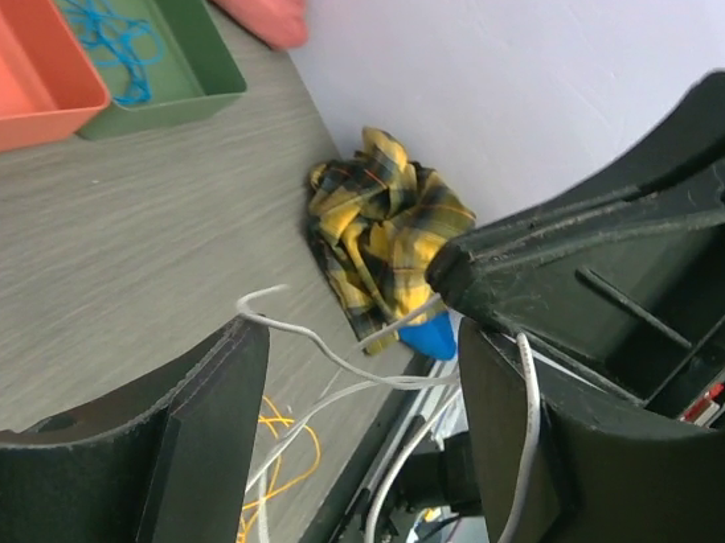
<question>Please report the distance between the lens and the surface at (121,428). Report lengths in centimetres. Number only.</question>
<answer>6.5</answer>
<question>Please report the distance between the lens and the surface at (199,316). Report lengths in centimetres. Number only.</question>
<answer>47.9</answer>
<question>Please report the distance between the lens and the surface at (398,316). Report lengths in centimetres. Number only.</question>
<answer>66.5</answer>
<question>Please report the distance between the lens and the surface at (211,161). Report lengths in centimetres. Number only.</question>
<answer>55.7</answer>
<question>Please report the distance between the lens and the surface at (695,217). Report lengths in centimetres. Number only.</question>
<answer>12.9</answer>
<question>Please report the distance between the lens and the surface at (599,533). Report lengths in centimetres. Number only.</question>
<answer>6.2</answer>
